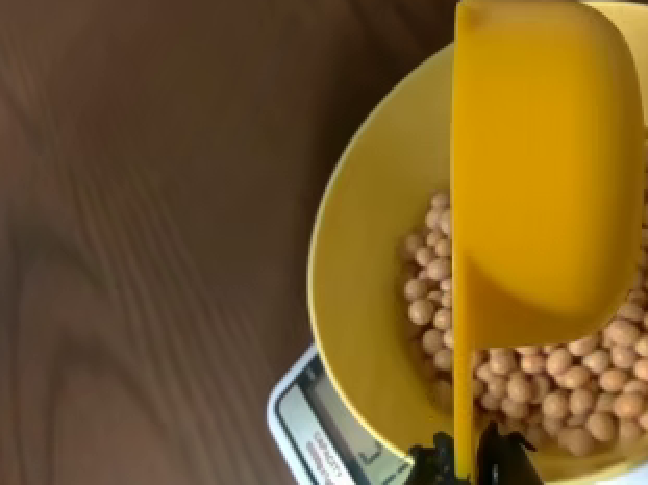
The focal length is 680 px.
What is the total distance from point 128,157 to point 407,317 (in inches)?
10.78

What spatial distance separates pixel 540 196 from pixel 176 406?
248 mm

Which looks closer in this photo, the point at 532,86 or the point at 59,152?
the point at 532,86

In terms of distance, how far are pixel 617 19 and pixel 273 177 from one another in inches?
7.78

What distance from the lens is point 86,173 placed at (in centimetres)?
42.3

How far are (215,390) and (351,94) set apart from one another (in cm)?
14.7

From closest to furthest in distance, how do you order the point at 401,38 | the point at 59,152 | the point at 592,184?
the point at 592,184, the point at 401,38, the point at 59,152

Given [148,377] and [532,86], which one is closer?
[532,86]

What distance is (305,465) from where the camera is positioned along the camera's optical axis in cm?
23.9

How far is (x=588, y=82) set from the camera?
96 millimetres

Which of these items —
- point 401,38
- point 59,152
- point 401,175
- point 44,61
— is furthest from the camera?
point 44,61

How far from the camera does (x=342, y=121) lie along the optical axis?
12.56 inches

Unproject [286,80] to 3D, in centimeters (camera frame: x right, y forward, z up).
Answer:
(-1.7, 35.4, 8.2)

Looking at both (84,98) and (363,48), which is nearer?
(363,48)

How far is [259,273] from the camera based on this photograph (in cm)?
31.1

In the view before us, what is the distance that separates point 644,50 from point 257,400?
7.87 inches

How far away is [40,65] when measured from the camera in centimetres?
51.1

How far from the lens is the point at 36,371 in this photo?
376mm

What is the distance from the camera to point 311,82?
34.3 centimetres

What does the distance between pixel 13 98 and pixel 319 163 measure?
0.959 feet

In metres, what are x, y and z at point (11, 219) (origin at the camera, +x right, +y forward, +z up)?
(-0.185, 0.451, 0.013)

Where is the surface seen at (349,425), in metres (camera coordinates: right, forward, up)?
(0.009, 0.233, -0.063)

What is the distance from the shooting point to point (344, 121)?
0.318 metres
